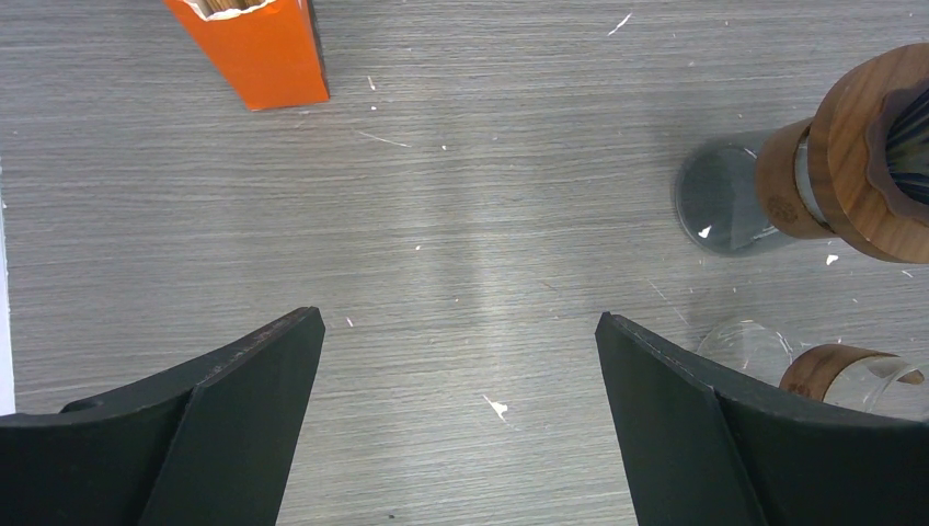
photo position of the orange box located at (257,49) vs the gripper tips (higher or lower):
higher
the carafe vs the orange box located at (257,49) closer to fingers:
orange box
